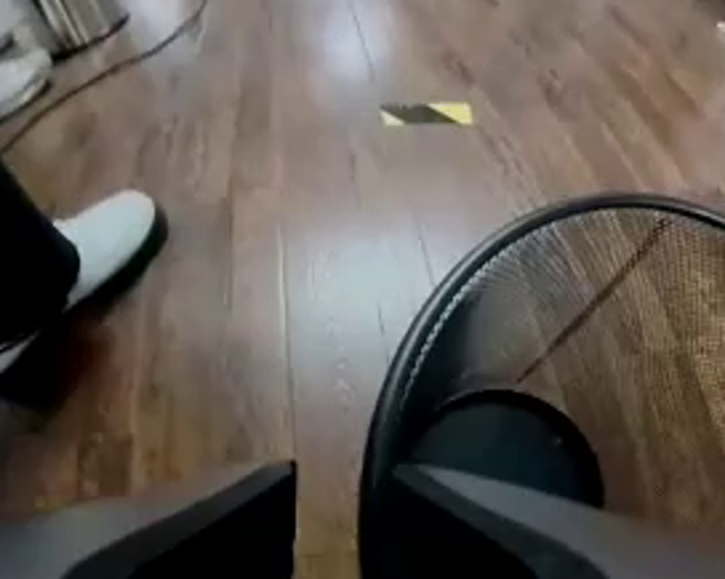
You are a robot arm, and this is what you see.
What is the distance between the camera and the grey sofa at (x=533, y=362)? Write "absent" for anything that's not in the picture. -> absent
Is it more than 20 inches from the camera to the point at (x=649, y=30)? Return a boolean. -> true
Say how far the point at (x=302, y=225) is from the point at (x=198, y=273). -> approximately 5.0 inches
